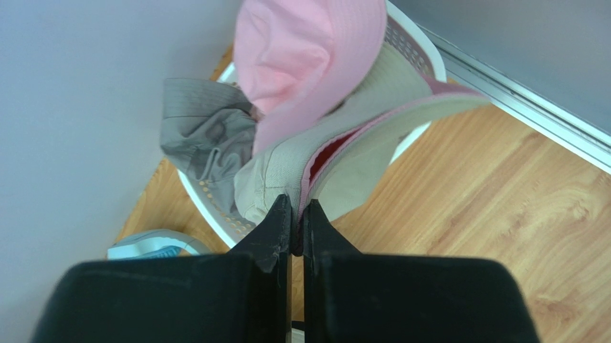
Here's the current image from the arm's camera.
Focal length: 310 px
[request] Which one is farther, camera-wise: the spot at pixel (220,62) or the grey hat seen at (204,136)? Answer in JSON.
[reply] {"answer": "spot at pixel (220,62)"}
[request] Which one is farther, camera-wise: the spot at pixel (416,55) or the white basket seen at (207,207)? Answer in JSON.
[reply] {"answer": "white basket seen at (207,207)"}
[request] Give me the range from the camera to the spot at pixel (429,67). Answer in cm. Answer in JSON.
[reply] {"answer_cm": 34}
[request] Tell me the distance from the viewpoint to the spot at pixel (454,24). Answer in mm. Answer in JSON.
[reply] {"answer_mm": 398}
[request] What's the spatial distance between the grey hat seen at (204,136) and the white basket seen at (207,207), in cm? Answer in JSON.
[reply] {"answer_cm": 10}
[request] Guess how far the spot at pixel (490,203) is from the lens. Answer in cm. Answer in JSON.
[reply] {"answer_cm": 39}
